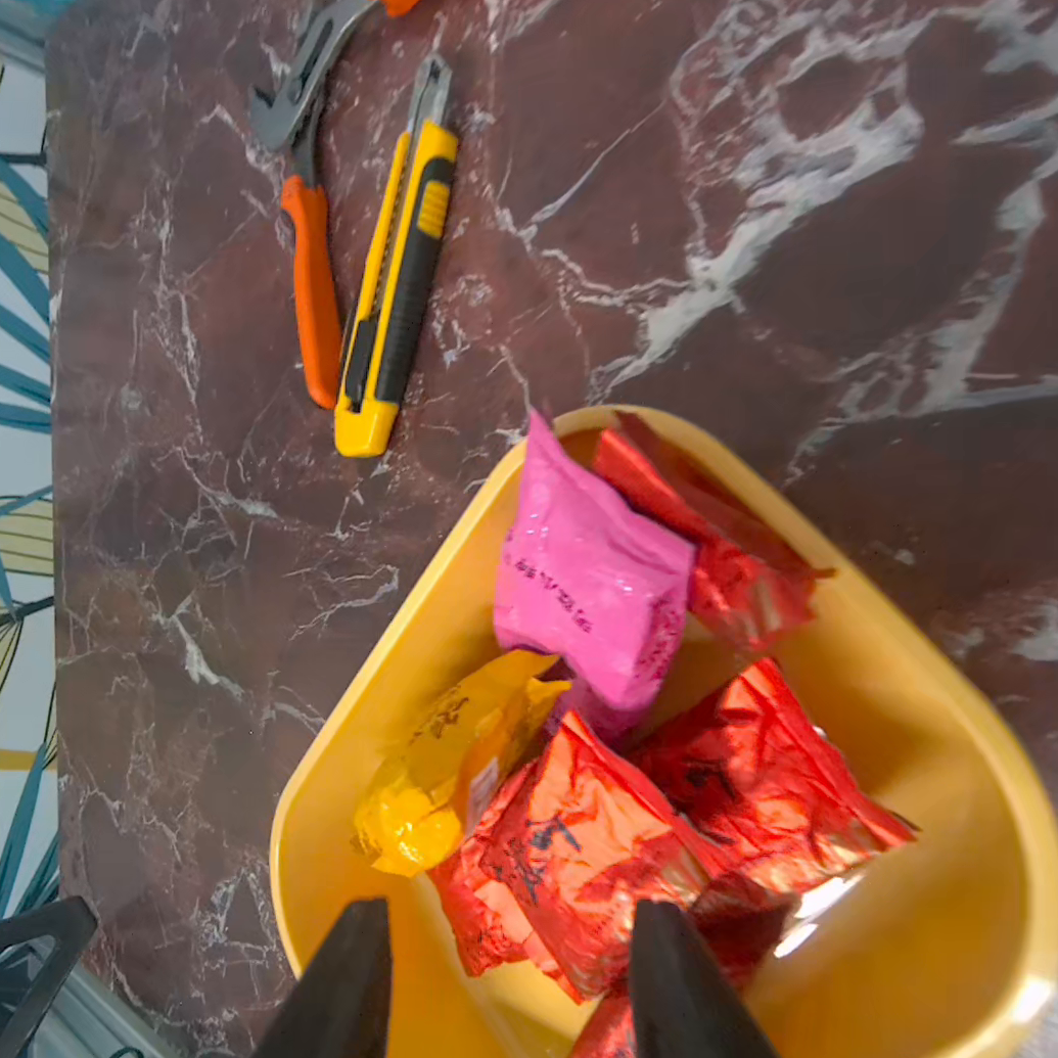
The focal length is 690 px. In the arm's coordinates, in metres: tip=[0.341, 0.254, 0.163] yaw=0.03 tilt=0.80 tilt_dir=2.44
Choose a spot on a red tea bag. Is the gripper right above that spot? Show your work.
Red tea bag: at (757, 579)
Spot straight below the gripper: (768, 757)
Offset right in the picture ≈ 0.013 m
Offset up in the picture ≈ 0.046 m
Picture right, in the arm's axes = (cos(yaw), sin(yaw)) = (cos(0.03), sin(0.03)) = (1.000, 0.030)
Picture up, in the arm's axes = (-sin(yaw), cos(yaw)) = (-0.030, 1.000)
Move = offset right * picture right + offset up * picture up = 0.013 * (1.000, 0.030) + 0.046 * (-0.030, 1.000) = (0.012, 0.046) m
Target = tip + move = (0.341, 0.254) + (0.012, 0.046) = (0.353, 0.300) m
Distance to move = sqrt(0.012^2 + 0.046^2) = 0.048 m
Lined up (within 0.02 m)? 0.048 >= 0.02, so no
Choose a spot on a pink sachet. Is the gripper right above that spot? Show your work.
Pink sachet: at (594, 573)
Spot straight below the gripper: (768, 757)
Offset right in the picture ≈ -0.029 m
Offset up in the picture ≈ 0.046 m
Picture right, in the arm's axes = (cos(yaw), sin(yaw)) = (cos(0.03), sin(0.03)) = (1.000, 0.030)
Picture up, in the arm's axes = (-sin(yaw), cos(yaw)) = (-0.030, 1.000)
Move = offset right * picture right + offset up * picture up = -0.029 * (1.000, 0.030) + 0.046 * (-0.030, 1.000) = (-0.030, 0.045) m
Target = tip + move = (0.341, 0.254) + (-0.030, 0.045) = (0.311, 0.299) m
Distance to move = sqrt((-0.030)^2 + 0.045^2) = 0.054 m
Lined up (within 0.02 m)? 0.054 >= 0.02, so no
